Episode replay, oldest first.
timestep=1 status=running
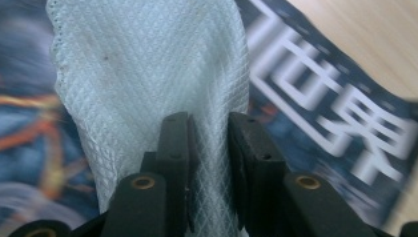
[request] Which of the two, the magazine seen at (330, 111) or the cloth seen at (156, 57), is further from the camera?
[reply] magazine
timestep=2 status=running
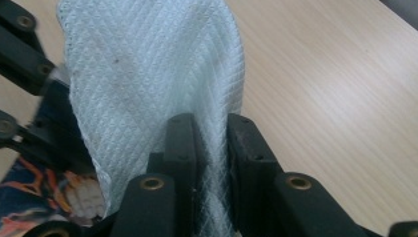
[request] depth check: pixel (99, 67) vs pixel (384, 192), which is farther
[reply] pixel (384, 192)
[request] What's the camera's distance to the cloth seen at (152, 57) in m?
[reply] 0.09
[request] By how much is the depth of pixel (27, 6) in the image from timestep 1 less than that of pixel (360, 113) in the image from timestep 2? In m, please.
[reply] 0.20
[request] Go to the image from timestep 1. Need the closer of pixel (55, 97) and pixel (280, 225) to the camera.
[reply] pixel (280, 225)
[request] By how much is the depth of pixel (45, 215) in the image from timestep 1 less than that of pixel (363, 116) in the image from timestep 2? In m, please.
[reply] 0.21
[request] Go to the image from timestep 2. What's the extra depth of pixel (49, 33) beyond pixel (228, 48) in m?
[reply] 0.15
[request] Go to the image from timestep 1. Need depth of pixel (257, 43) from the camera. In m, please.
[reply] 0.14
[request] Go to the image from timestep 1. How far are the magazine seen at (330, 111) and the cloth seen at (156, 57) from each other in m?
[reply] 0.09
